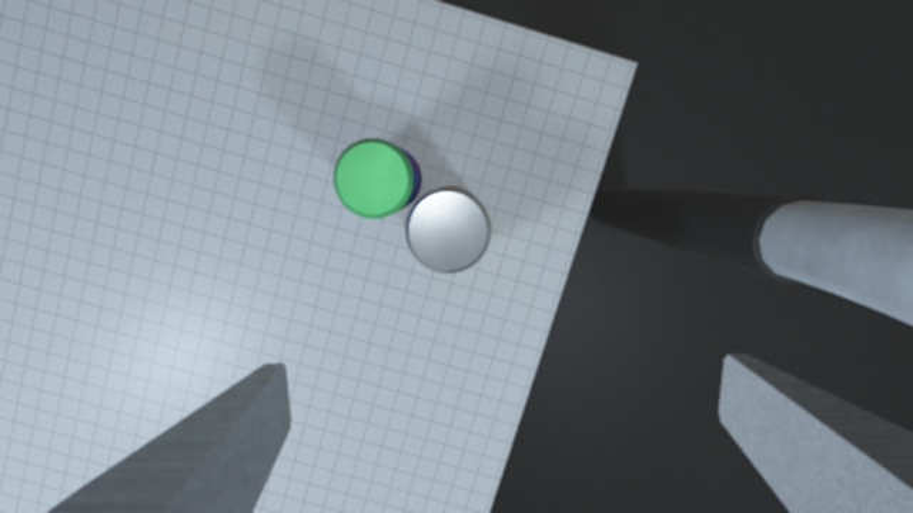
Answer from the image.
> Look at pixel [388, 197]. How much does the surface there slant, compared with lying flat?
0°
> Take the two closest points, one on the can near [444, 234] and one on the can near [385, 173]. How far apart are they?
0.006 meters
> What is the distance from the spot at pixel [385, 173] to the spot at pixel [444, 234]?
0.071 meters
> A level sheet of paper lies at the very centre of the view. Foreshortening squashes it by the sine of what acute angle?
82°
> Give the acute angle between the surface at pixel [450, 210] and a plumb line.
90°
